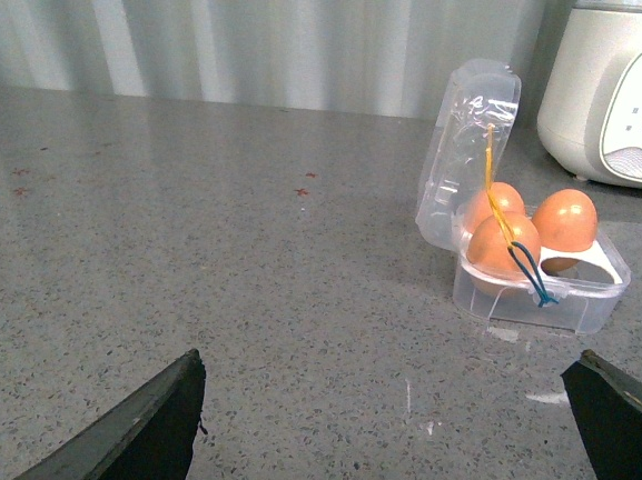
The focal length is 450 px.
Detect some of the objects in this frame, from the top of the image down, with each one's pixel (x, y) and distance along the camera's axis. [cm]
brown egg: [505, 196]; 29.3 cm
brown egg: [566, 220]; 29.0 cm
yellow and blue string: [507, 232]; 25.8 cm
brown egg: [487, 251]; 26.5 cm
clear plastic egg carton: [600, 273]; 28.8 cm

